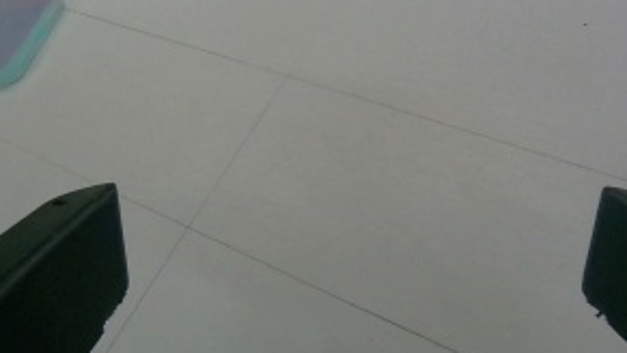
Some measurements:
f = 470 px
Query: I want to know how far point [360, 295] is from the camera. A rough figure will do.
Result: 18 cm
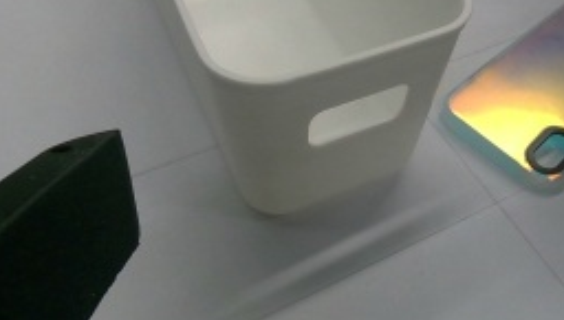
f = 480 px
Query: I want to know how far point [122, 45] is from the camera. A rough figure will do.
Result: 30 cm
